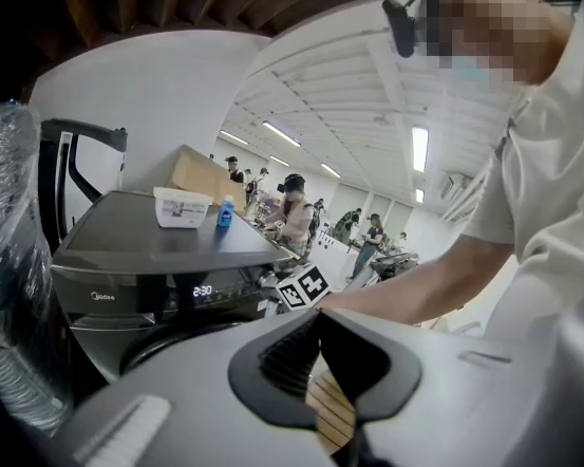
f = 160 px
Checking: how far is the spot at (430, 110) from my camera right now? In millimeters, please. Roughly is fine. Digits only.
1146
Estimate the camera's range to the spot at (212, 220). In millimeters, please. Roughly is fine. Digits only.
606
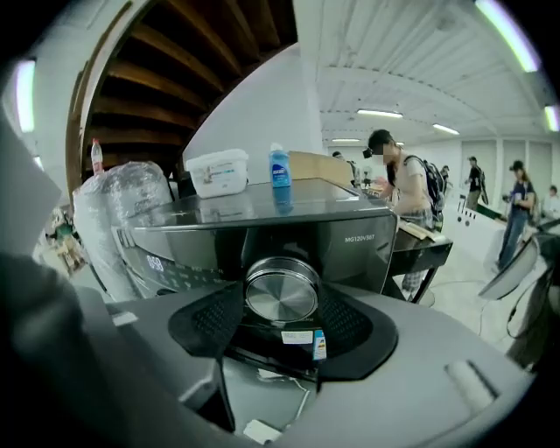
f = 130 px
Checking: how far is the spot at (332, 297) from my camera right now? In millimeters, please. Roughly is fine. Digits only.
73
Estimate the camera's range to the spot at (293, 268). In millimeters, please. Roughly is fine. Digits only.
95
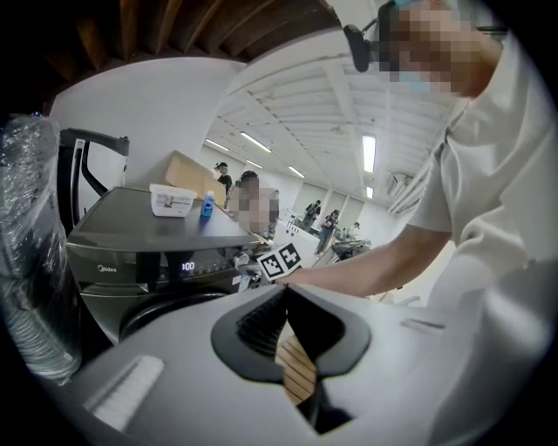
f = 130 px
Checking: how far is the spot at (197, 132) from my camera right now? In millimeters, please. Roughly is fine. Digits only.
1255
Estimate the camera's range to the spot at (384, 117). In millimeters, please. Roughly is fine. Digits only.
1222
